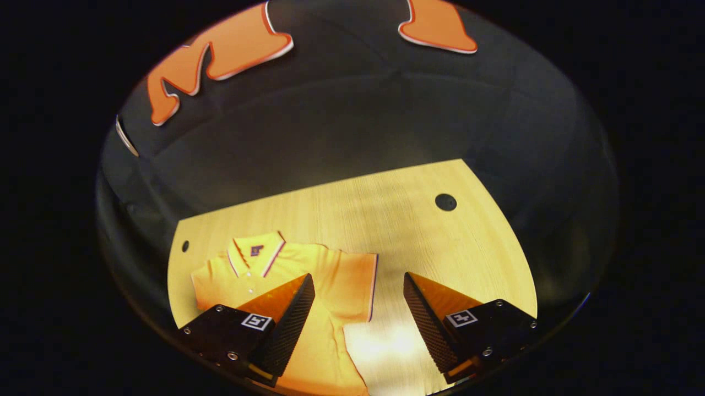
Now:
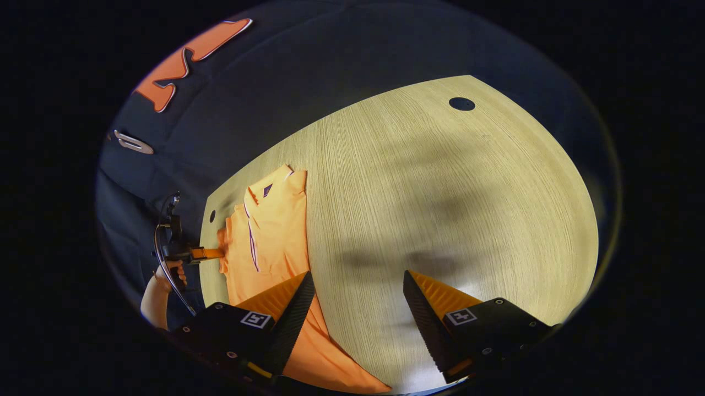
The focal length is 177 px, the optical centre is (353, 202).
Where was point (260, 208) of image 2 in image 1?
[248, 267]
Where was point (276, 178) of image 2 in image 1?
[267, 242]
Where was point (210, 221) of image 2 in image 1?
[183, 250]
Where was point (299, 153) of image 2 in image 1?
[290, 218]
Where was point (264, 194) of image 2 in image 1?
[252, 253]
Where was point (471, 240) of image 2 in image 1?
hidden
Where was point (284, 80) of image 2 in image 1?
[295, 145]
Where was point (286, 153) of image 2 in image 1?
[276, 214]
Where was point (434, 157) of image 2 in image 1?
[411, 256]
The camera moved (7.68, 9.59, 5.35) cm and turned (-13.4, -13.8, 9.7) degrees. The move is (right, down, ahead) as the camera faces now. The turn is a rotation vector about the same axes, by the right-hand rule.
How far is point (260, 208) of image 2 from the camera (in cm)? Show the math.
Same point in image 1: (248, 267)
Lens distortion: too large to triangulate
Depth ~ 36.0 cm
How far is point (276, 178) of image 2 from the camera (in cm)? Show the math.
Same point in image 1: (267, 242)
Lens distortion: too large to triangulate
Depth ~ 37.5 cm
